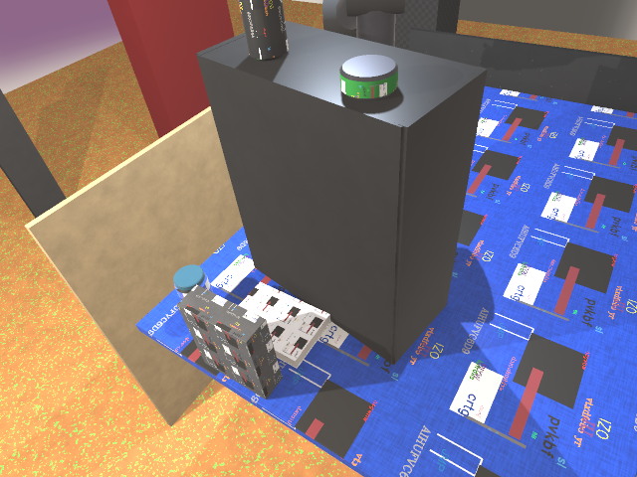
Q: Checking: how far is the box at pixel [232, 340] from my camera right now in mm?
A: 841mm
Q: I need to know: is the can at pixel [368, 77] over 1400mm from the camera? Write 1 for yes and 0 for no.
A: 0
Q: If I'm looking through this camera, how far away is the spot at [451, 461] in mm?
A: 838mm
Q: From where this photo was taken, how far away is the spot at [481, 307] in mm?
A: 1080mm
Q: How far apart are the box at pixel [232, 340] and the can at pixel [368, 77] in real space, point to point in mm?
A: 518mm
